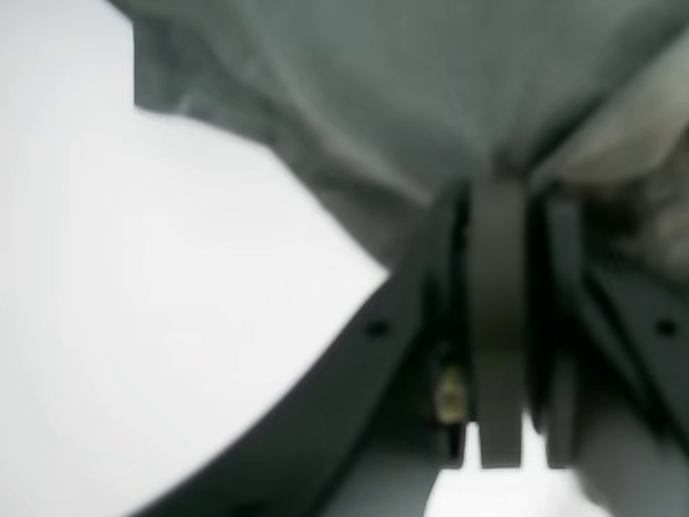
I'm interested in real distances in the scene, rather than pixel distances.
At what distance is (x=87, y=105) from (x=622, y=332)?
232mm

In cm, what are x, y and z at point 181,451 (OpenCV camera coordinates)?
(-4.5, 5.6, 21.7)

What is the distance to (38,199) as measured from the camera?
27.3cm

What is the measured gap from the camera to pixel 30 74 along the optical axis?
28.8 cm

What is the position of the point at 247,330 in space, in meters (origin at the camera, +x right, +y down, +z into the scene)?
(-0.026, 0.021, 0.212)

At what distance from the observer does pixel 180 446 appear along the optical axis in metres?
0.218

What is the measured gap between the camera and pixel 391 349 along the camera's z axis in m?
0.082

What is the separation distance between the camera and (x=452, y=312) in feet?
0.313

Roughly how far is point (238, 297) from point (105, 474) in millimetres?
70

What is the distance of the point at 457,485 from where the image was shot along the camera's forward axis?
0.169m

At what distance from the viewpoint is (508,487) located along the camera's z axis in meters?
0.161

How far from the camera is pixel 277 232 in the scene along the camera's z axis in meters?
0.213

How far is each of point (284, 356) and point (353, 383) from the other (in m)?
0.127

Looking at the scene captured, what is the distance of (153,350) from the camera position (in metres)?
0.231

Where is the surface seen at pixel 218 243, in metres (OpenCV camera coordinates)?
(-0.036, -0.004, 0.224)

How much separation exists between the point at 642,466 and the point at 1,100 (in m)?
0.284
